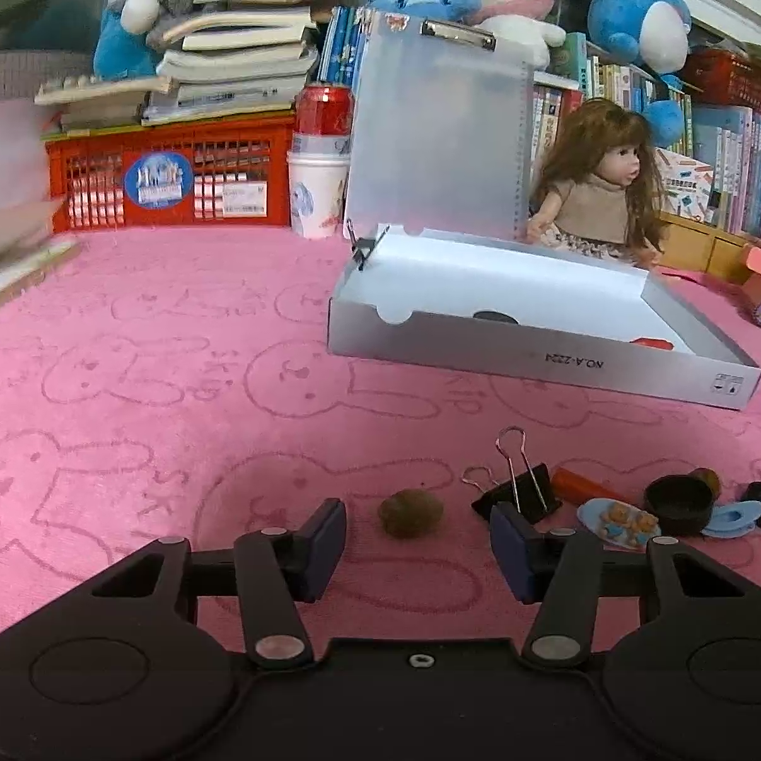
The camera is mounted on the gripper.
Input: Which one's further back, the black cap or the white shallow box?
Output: the white shallow box
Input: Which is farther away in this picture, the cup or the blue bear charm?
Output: the cup
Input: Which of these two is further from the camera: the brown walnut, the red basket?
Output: the red basket
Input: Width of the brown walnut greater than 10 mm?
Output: yes
